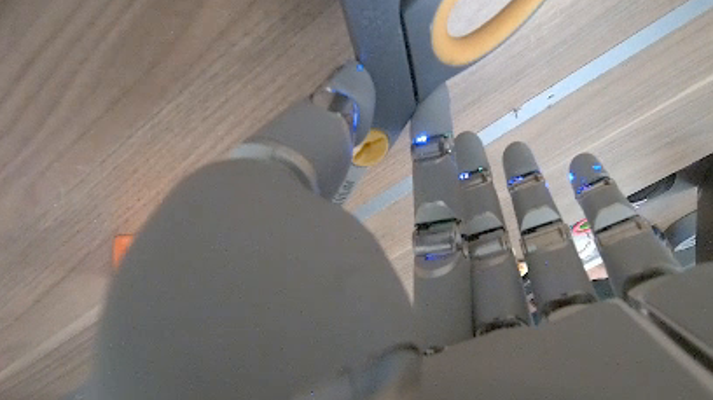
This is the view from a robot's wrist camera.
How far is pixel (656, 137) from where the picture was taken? 33.7cm
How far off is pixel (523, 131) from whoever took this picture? 27.8cm
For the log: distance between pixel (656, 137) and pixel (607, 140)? 6.5cm
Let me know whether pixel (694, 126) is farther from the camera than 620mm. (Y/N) N
